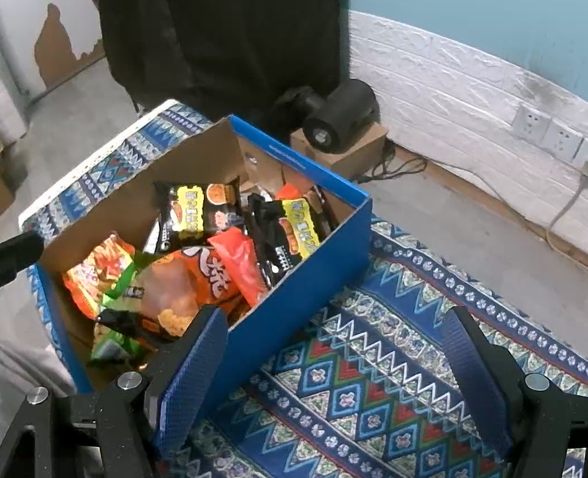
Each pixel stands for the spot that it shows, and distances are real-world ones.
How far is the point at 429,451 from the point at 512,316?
0.17 meters

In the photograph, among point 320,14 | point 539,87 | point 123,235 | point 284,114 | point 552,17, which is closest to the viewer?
point 123,235

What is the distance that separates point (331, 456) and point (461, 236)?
2.351ft

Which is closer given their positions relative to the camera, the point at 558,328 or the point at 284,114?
the point at 558,328

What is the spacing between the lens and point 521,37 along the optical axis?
51.5cm

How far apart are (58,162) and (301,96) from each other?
1168 millimetres

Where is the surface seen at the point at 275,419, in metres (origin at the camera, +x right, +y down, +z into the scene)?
(-0.021, 0.165, 0.290)

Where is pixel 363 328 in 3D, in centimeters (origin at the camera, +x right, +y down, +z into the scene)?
(6.7, 8.9, 33.2)

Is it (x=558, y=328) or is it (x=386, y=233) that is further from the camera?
(x=558, y=328)

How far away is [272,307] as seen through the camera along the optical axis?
273 millimetres

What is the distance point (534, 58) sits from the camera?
1.716 feet

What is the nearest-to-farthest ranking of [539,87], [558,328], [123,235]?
1. [123,235]
2. [539,87]
3. [558,328]

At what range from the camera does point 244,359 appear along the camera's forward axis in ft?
0.95

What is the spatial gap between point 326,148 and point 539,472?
0.88 meters

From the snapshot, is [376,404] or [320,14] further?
[320,14]

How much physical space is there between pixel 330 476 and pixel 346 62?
0.98 m

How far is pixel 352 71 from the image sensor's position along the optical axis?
0.93 metres

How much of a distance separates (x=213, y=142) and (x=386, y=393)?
1.146 feet

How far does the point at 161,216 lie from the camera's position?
1.212ft

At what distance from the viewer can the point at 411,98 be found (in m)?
0.85

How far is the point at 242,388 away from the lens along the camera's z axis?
1.056ft

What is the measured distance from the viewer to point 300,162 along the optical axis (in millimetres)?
353

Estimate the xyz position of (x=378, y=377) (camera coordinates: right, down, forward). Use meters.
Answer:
(0.079, 0.135, 0.312)
